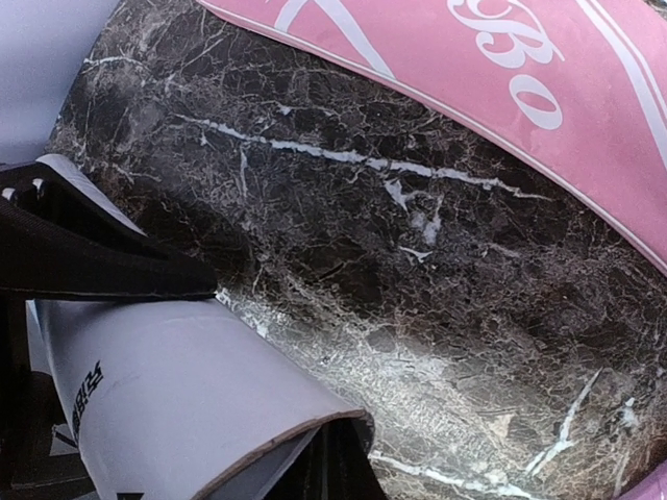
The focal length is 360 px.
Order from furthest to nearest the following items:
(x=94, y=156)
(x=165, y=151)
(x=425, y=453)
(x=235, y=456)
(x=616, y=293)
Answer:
(x=94, y=156) → (x=165, y=151) → (x=425, y=453) → (x=616, y=293) → (x=235, y=456)

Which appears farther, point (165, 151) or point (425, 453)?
point (165, 151)

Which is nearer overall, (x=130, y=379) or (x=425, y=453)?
(x=130, y=379)

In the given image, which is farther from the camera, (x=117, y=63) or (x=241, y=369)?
(x=117, y=63)

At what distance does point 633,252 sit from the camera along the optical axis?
14.2 centimetres

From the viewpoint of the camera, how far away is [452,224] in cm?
18.3

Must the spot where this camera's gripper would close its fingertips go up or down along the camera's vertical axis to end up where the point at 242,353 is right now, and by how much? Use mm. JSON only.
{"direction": "up", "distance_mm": 28}

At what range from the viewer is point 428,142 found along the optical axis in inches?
7.47

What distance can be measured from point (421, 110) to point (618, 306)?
15.7 cm

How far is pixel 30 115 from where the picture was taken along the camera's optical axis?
1.183ft

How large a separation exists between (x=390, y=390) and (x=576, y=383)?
0.349 ft

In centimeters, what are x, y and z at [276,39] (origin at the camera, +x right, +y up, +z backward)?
(-3.4, 15.4, -22.8)

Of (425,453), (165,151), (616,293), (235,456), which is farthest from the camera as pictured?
(165,151)

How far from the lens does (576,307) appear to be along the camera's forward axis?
0.504 ft

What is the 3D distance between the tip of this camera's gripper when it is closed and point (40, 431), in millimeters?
112

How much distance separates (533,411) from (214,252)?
8.86 inches

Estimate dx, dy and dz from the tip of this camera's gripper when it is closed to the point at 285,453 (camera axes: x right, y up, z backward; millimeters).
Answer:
(-9, 9, 27)

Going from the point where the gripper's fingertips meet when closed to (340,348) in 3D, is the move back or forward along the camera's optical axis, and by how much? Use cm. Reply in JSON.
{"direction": "forward", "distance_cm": 10.9}

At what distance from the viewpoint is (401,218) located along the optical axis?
7.62 inches

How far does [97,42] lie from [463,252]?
497mm

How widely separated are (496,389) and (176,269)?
16.8cm

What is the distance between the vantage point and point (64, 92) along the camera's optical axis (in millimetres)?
375

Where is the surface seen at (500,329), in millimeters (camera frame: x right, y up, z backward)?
(93, -41, -169)

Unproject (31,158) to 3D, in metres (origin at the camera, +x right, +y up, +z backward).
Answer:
(-0.431, 0.136, -0.393)

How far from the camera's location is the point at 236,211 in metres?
0.237

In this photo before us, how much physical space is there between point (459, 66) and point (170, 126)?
0.227 meters

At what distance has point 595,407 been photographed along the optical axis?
0.143 m
